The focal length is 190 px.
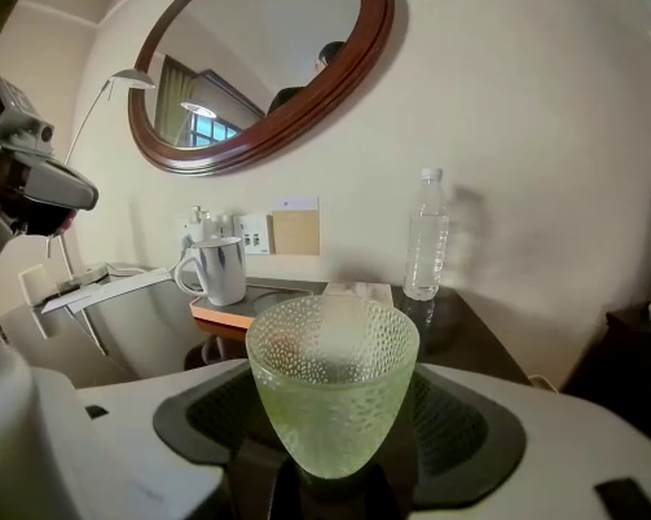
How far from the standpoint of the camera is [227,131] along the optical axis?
0.360m

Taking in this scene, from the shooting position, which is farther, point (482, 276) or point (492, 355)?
point (482, 276)

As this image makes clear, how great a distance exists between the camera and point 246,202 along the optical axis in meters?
0.406

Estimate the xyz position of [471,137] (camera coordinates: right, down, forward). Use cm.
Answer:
(27.8, -23.9, 28.4)

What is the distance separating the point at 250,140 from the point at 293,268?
282 mm

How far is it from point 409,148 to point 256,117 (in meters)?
0.309

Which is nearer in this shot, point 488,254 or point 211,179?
point 488,254

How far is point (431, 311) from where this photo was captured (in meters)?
0.282

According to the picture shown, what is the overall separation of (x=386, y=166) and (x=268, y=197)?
0.244 metres

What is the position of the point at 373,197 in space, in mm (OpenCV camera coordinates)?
(90, -120, 355)

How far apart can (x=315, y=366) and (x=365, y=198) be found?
32.3cm

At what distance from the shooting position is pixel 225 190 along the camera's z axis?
0.409 metres

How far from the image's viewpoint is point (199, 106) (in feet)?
1.190

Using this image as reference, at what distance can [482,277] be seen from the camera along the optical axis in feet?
1.148

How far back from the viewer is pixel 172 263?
0.497 meters

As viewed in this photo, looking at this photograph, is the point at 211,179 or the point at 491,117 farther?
the point at 211,179

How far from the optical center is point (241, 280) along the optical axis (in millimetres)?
285
